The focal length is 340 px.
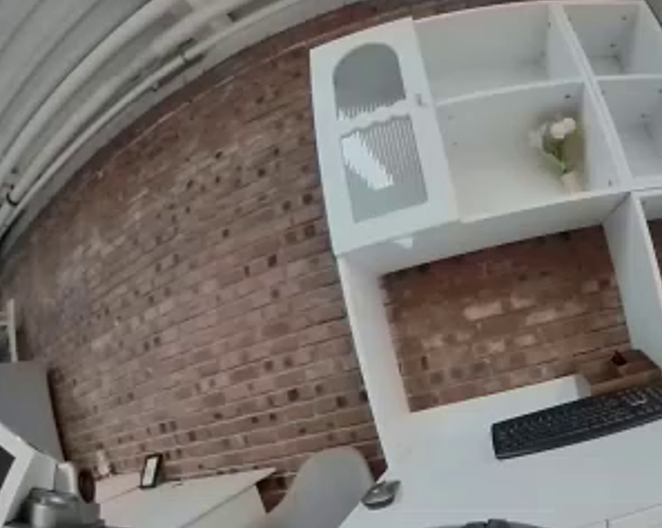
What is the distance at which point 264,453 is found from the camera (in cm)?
120.4

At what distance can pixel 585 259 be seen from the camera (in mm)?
844

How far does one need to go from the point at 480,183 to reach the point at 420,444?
777 mm

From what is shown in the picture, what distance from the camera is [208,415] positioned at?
53.16 inches

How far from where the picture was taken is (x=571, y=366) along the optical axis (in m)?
0.79

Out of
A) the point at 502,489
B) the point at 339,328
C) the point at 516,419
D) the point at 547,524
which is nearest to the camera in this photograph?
the point at 547,524

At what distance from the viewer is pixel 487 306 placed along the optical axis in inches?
37.42

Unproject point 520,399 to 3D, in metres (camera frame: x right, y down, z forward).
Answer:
(0.502, 0.368, 0.774)

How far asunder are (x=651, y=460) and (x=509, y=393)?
524 millimetres

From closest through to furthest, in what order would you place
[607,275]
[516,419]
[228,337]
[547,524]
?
[547,524] < [516,419] < [607,275] < [228,337]

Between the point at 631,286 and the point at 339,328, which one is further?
the point at 339,328

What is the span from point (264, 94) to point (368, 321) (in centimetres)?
118.1

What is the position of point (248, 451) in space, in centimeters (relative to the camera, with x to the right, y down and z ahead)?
(-35.9, 67.4, 123.7)

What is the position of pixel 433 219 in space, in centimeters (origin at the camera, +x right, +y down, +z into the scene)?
(21.8, -10.5, 74.7)

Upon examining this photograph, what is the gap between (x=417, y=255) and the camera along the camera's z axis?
3.046 ft

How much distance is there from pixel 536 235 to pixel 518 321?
0.27 metres

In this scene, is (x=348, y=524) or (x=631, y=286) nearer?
(x=348, y=524)

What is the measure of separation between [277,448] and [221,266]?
71.8 centimetres

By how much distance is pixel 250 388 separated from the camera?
127.4cm

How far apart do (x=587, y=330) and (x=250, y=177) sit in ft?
4.45

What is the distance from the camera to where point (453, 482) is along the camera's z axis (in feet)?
1.60

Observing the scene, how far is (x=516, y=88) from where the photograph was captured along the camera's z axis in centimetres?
76.0

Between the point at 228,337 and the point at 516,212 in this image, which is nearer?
the point at 516,212
